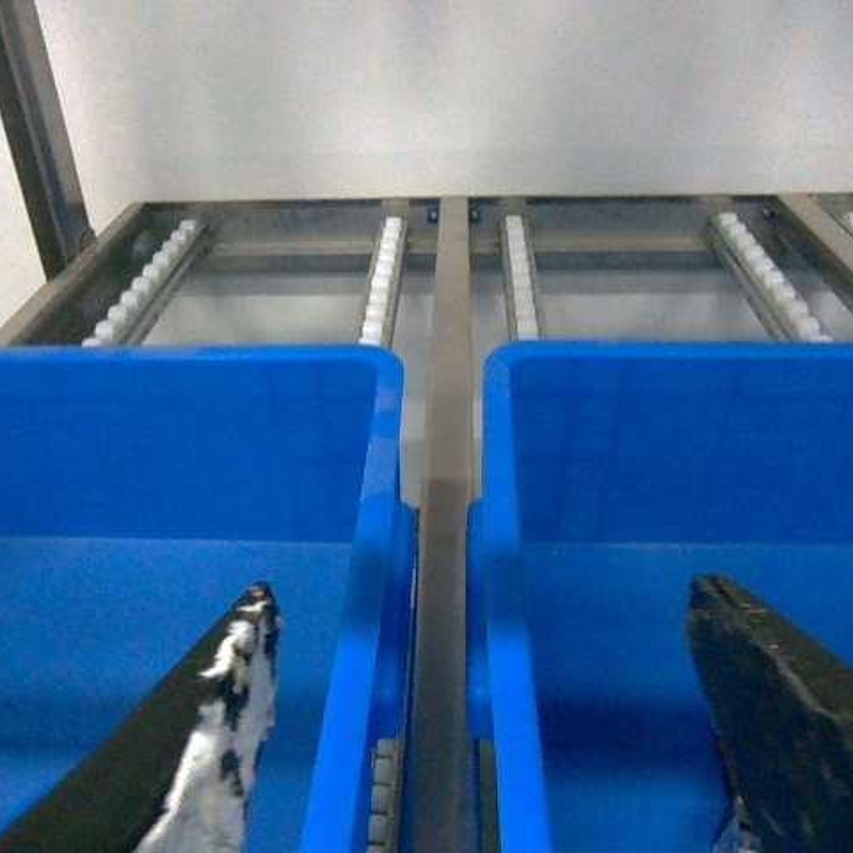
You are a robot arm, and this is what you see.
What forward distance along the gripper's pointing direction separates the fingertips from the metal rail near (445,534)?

315 millimeters.

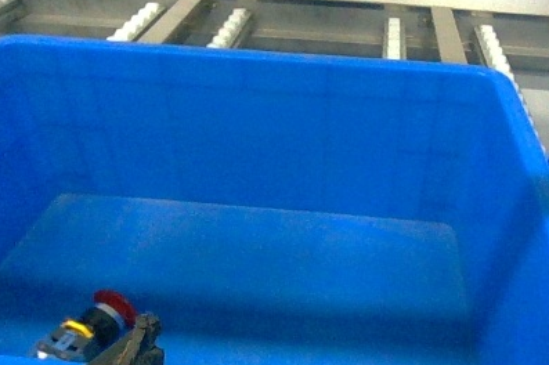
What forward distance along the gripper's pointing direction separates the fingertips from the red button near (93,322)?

228 millimeters.

